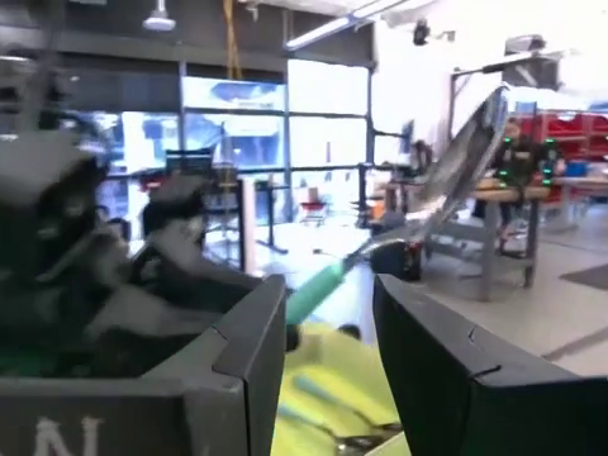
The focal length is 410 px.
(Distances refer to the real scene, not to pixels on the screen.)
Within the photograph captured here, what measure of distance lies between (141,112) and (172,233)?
14.891 ft

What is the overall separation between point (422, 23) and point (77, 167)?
5.372 m

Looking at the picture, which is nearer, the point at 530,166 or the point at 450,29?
the point at 530,166

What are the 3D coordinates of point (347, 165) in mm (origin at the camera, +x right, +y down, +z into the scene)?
(561, -806, 5286)

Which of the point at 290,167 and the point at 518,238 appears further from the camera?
the point at 290,167

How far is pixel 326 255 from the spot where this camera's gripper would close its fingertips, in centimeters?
414.2

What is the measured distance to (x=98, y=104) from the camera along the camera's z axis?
4.124 meters

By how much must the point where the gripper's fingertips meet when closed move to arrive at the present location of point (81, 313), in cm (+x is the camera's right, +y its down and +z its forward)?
(-11.3, 2.3, 8.1)

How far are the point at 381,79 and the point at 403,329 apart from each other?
540.0 centimetres

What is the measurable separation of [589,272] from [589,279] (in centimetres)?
17.2

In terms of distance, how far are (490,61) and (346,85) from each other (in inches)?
66.95

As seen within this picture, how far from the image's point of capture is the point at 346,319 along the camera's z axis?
2.835m

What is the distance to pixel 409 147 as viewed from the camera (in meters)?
4.338

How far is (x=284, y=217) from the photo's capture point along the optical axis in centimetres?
505.4

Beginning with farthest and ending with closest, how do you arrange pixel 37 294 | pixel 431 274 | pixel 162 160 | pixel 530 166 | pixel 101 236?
pixel 162 160
pixel 431 274
pixel 530 166
pixel 101 236
pixel 37 294

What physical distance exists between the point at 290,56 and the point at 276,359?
5.220 metres

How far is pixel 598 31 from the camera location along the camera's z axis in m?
4.498

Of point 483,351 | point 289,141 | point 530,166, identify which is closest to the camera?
point 483,351

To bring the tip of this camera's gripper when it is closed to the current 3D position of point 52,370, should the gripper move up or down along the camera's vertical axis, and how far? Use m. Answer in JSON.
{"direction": "down", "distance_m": 0.047}

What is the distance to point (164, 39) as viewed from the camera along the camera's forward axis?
14.072ft

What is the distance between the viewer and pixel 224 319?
78 millimetres

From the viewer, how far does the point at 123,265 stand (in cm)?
20.6

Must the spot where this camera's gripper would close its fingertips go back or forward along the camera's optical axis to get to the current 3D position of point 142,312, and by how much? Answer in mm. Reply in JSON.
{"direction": "forward", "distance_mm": 74}

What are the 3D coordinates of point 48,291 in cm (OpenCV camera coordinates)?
(-11.2, 2.8, 17.9)

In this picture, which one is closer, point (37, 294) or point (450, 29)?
point (37, 294)

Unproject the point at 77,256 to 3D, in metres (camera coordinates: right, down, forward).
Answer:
(-0.105, 0.013, 0.189)

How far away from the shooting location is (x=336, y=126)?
518.8 cm
